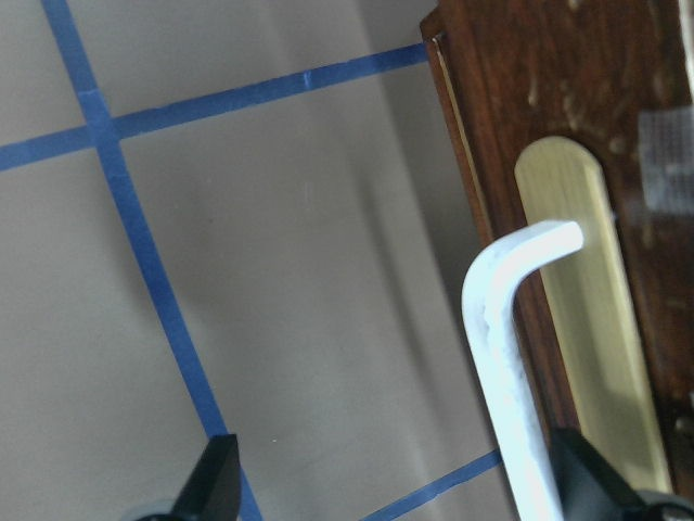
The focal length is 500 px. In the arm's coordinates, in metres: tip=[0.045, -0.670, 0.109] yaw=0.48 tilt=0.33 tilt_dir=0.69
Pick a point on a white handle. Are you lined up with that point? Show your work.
White handle: at (499, 348)
Spot straight below the gripper: (309, 363)
Gap right in the picture: about 0.023 m
Gap up in the picture: about 0.034 m
Picture right, in the arm's axes = (cos(yaw), sin(yaw)) = (cos(0.48), sin(0.48)) = (0.887, 0.462)
Picture up, in the arm's axes = (-sin(yaw), cos(yaw)) = (-0.462, 0.887)
Move = gap right * picture right + gap up * picture up = 0.023 * (0.887, 0.462) + 0.034 * (-0.462, 0.887) = (0.005, 0.041) m
New position = tip + move = (0.045, -0.670) + (0.005, 0.041) = (0.050, -0.629) m
Length of the move = sqrt(0.005^2 + 0.041^2) = 0.041 m
Lined up (within 0.02 m)? 0.041 >= 0.02, so no
